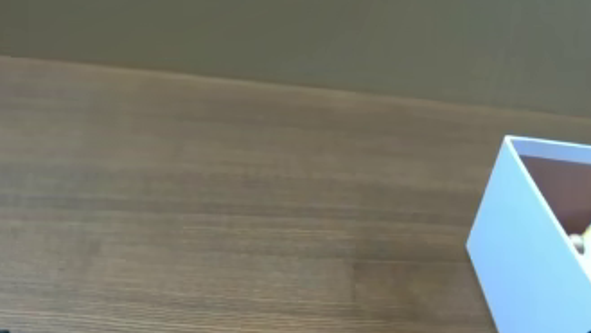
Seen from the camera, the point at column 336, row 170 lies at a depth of 48.4 centimeters.
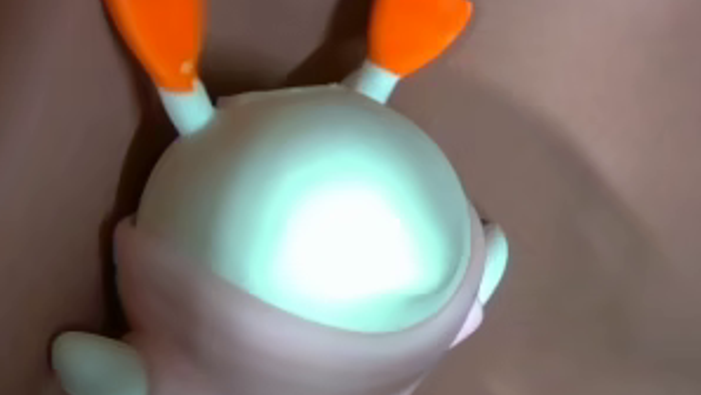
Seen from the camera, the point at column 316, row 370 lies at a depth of 9.8 centimeters.
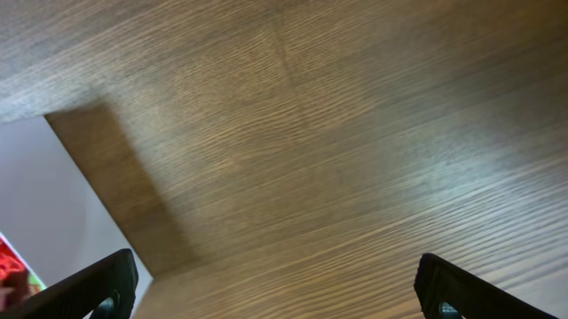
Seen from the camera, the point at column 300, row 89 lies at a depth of 24.9 centimeters.
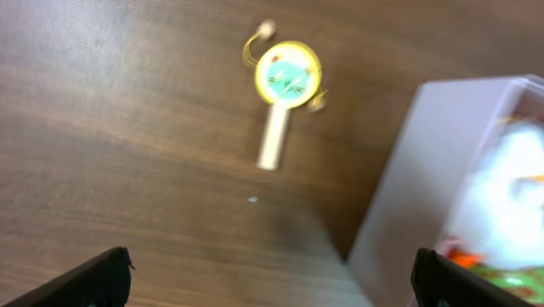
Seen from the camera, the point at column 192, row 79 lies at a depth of 23.7 centimeters.
